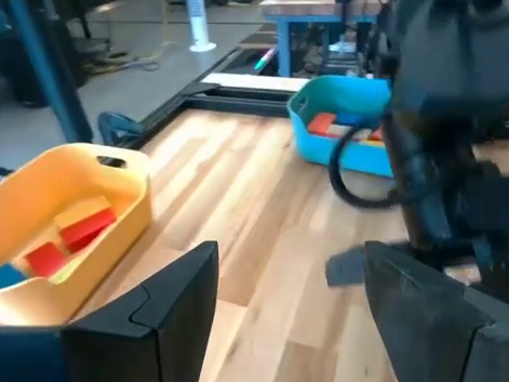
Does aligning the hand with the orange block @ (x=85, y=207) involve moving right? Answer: no
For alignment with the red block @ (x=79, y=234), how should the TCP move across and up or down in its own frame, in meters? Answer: left 0.216 m / down 0.116 m
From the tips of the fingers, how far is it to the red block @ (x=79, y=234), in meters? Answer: 0.355 m
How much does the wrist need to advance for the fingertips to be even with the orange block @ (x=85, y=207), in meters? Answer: 0.307 m
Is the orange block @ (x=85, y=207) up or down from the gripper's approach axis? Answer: down
